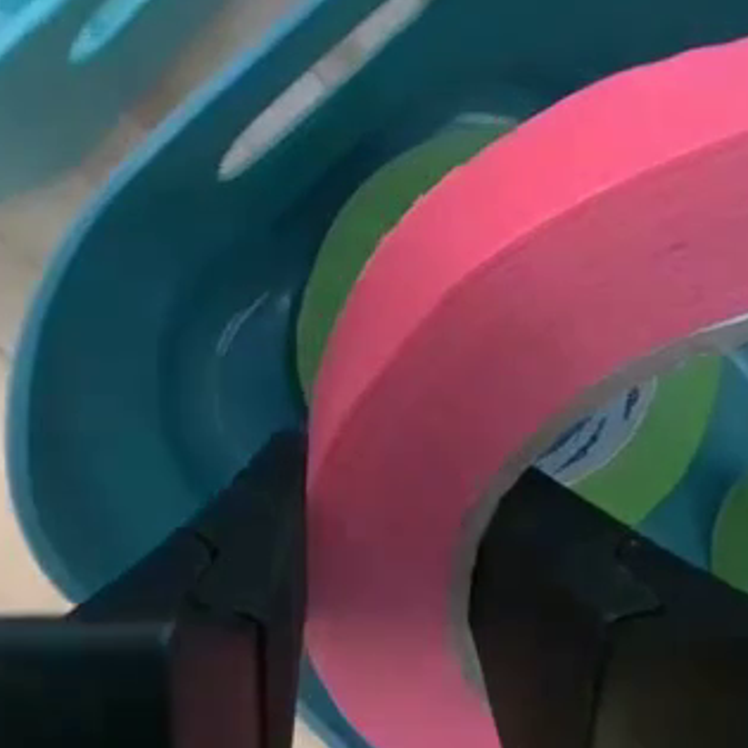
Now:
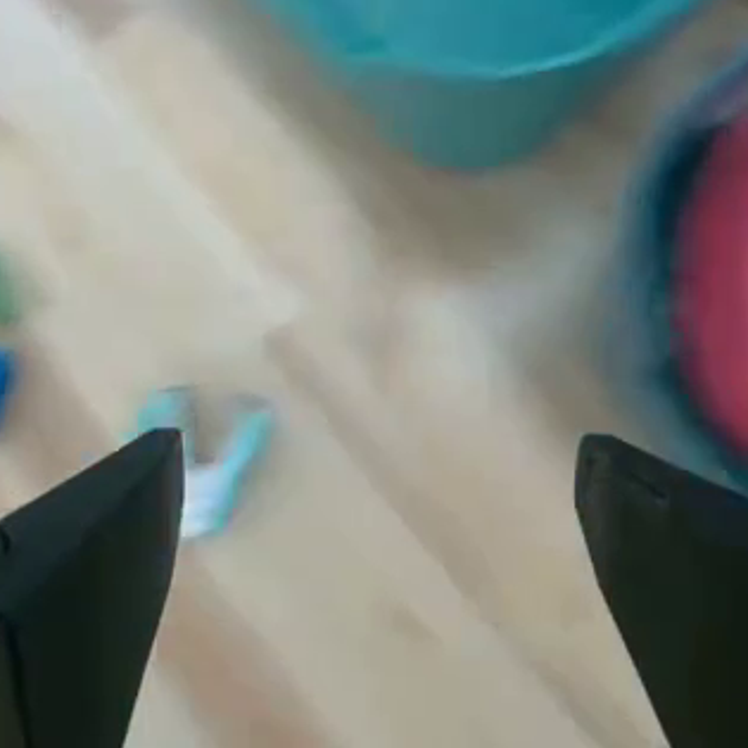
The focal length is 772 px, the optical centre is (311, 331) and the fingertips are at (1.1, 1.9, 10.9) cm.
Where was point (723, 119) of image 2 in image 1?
[236, 175]
